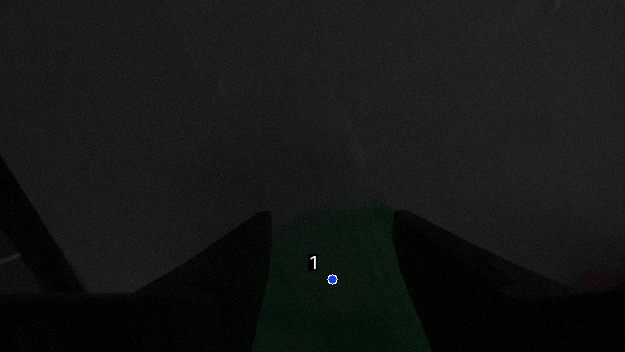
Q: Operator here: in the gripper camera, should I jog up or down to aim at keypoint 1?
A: Down
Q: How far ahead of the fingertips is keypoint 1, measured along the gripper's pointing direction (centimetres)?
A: 6.9 cm
